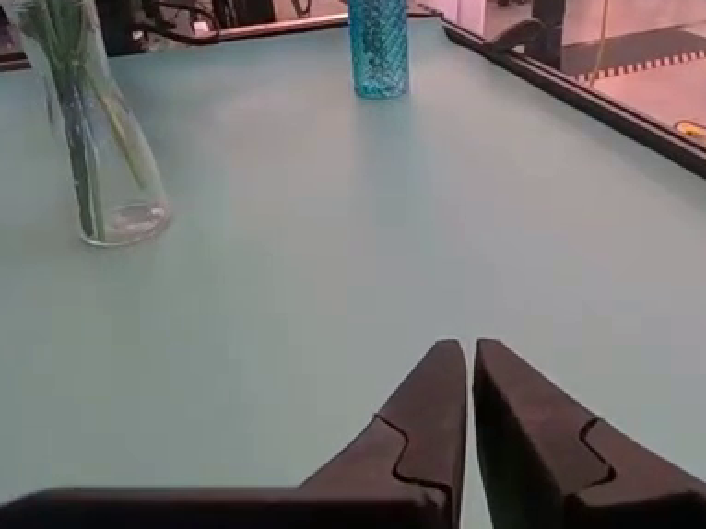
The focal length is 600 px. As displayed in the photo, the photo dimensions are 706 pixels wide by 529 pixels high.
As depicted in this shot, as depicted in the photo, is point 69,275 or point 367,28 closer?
point 69,275

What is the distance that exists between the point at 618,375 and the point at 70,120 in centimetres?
33.0

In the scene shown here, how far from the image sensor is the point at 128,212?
41.2 cm

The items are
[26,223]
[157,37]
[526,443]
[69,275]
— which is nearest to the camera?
[526,443]

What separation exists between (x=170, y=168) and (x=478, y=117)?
9.95 inches

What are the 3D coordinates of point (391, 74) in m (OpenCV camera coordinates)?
(0.038, -0.178, 0.556)

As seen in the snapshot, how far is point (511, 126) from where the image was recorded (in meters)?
0.486

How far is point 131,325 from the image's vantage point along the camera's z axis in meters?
0.320

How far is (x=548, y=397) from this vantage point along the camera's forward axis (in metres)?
0.078

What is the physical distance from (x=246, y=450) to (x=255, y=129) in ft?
1.059

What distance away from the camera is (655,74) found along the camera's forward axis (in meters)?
2.867

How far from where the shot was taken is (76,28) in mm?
345

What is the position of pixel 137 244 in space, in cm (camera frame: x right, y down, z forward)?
(-13.1, -1.3, 38.1)

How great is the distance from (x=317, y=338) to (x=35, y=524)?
10.37 inches

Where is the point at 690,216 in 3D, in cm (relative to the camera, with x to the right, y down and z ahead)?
(21.6, -3.1, 36.1)

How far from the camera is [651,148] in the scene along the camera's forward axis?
17.31 inches

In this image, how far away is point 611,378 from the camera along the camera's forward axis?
0.262 meters

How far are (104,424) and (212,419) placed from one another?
0.153ft

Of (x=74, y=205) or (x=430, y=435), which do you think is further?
(x=74, y=205)

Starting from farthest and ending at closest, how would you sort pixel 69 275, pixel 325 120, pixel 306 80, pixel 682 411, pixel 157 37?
pixel 157 37 → pixel 306 80 → pixel 325 120 → pixel 69 275 → pixel 682 411

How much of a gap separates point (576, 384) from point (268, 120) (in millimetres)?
359

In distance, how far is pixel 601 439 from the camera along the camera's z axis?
6.6cm

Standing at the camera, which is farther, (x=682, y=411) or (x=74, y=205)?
(x=74, y=205)
